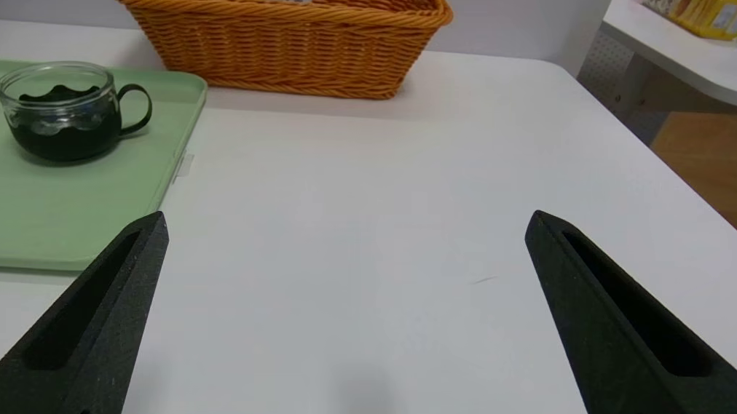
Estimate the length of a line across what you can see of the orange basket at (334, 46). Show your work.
Actual size ≈ 25.0 cm
Edges: (150, 40), (428, 40)
Apparent size = 428 − 150 = 278 px
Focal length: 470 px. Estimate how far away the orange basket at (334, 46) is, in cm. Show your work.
Distance from the camera = focal length × actual size ÷ apparent size = 470 × 25.0 ÷ 278 = 42.3 cm
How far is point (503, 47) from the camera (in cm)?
58.9
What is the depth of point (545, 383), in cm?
23.0
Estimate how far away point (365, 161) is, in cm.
37.9
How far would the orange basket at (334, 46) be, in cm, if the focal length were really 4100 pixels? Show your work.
Distance from the camera = focal length × actual size ÷ apparent size = 4100 × 25.0 ÷ 278 = 368.7 cm
